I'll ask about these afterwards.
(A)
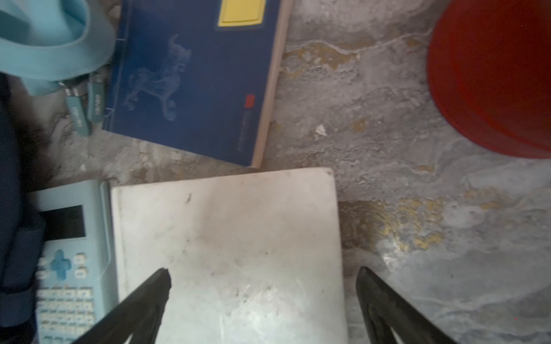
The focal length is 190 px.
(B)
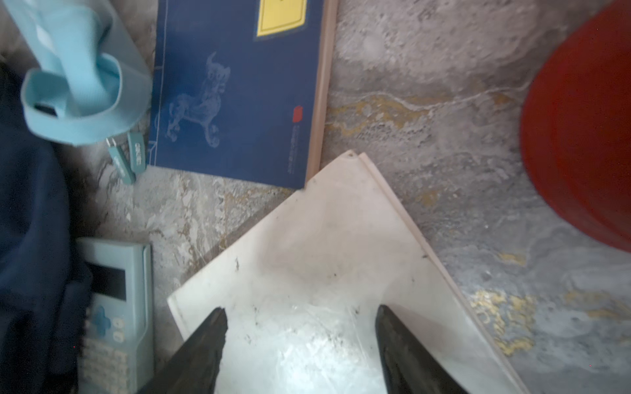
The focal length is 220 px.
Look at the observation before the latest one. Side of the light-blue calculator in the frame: left.
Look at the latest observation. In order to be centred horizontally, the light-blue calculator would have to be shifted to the right.
